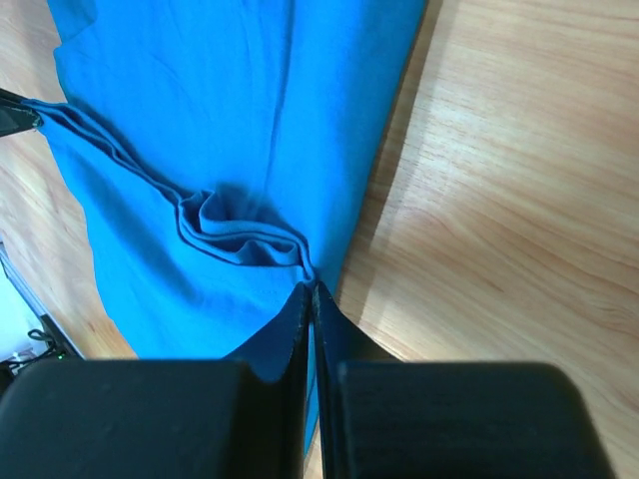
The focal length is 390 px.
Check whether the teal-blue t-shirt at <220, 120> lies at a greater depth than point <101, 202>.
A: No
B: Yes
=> A
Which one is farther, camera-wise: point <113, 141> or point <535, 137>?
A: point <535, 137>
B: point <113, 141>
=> B
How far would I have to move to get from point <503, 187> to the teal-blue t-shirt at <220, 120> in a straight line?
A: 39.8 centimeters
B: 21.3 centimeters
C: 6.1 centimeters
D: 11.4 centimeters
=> D
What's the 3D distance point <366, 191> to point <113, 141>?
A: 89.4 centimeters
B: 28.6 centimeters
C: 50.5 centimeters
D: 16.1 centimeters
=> D
